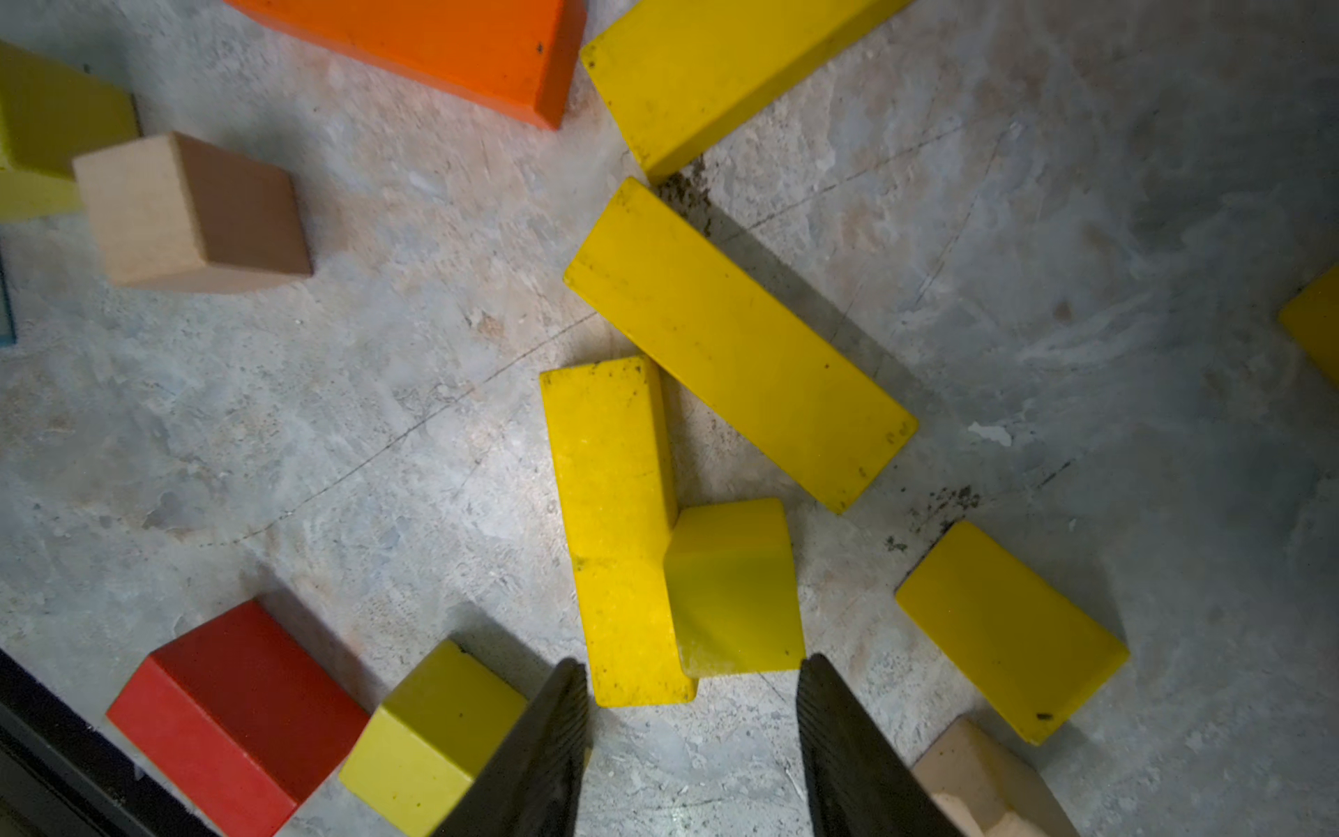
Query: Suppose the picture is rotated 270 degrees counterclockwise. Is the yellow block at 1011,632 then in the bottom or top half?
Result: Bottom
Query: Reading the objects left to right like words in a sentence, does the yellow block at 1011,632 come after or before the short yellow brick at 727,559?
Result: After
